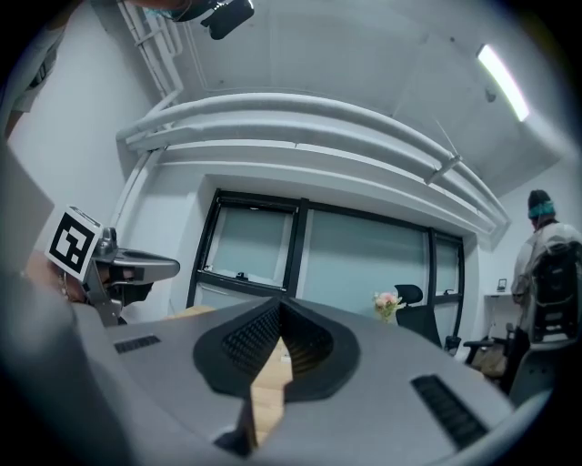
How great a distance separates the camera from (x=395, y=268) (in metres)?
1.236

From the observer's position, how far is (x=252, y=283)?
1.161 meters

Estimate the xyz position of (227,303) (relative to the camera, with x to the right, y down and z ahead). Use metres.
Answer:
(-0.541, 0.673, 1.133)

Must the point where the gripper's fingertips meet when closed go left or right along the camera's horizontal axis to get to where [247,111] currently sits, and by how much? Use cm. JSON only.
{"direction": "left", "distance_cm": 26.2}

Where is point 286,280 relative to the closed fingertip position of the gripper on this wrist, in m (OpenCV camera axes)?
(0.014, 0.375, 1.036)

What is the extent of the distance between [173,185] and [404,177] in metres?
2.176

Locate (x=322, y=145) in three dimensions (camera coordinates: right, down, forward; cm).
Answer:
(26.4, -62.5, 88.3)

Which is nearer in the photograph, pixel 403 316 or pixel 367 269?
pixel 403 316

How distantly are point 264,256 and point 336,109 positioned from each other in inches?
49.57

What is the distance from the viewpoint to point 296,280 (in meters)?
1.115

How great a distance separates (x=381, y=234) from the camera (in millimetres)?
1326

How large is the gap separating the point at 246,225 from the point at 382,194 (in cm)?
132.5

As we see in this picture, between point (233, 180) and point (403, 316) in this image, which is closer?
point (403, 316)

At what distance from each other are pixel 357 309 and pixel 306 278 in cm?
62.0

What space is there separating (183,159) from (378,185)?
1.956 meters

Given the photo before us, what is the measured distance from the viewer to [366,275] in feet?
4.010

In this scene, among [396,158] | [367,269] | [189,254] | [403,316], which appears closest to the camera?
[403,316]

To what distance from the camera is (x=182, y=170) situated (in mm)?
1092

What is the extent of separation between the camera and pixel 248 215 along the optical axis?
137.1 cm

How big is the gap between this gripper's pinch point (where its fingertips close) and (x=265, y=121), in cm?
107.8

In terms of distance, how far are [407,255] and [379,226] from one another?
1.663ft

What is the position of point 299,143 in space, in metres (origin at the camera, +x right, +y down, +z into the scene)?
(0.100, -0.642, 0.899)

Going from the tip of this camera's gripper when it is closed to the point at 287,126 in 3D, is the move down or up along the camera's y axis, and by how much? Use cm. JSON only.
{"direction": "up", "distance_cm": 76.5}

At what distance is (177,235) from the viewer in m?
0.932

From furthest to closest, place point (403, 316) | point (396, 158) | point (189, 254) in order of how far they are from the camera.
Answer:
point (189, 254) → point (396, 158) → point (403, 316)

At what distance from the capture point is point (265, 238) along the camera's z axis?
1317 mm

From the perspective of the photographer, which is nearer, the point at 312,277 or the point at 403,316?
the point at 403,316
